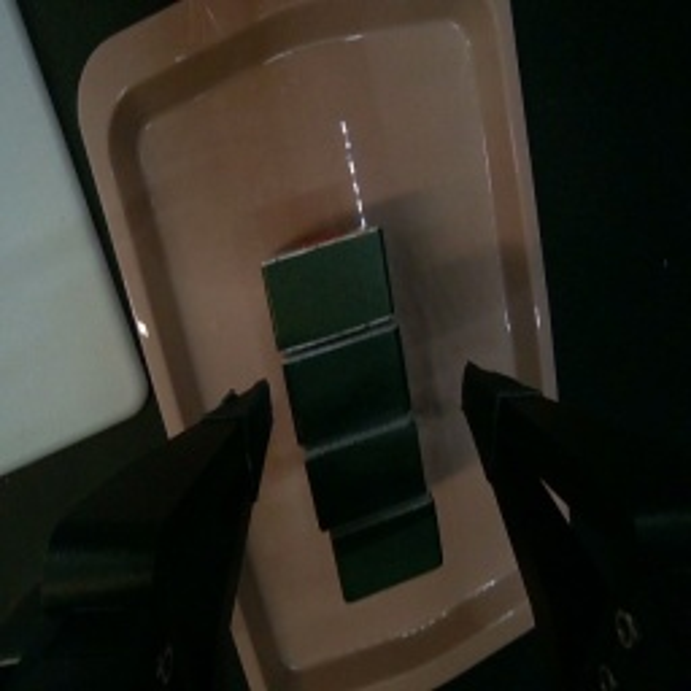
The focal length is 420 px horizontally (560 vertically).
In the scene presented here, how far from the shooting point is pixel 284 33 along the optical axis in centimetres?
14.6

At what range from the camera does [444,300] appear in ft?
0.575

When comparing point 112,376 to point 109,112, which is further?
point 112,376

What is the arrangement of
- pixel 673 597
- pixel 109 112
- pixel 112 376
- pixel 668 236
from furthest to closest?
pixel 668 236
pixel 112 376
pixel 109 112
pixel 673 597

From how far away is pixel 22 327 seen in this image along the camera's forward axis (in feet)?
0.492

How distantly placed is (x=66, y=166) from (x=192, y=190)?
4.2 centimetres

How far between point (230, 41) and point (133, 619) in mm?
131

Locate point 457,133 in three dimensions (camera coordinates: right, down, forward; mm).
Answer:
(43, -63, 165)

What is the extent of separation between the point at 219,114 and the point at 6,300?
90 mm

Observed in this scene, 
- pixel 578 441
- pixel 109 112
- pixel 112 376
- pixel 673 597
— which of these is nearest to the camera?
pixel 673 597

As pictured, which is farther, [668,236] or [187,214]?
[668,236]

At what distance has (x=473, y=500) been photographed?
19.3 centimetres

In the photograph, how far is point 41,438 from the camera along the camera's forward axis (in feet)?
0.515

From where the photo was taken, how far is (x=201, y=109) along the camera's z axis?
0.488 ft

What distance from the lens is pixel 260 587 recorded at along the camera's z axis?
18.2 cm

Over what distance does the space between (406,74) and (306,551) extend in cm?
15.1

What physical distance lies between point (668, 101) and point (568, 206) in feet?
0.178

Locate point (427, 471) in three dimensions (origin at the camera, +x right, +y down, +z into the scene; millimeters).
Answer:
(35, 41, 186)

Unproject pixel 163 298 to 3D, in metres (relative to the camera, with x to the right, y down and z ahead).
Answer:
(-0.068, -0.013, 0.154)

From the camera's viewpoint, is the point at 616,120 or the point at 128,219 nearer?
the point at 128,219

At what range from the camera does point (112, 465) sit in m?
0.163

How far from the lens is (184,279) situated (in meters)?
0.157

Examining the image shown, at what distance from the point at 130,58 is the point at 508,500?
15.4cm
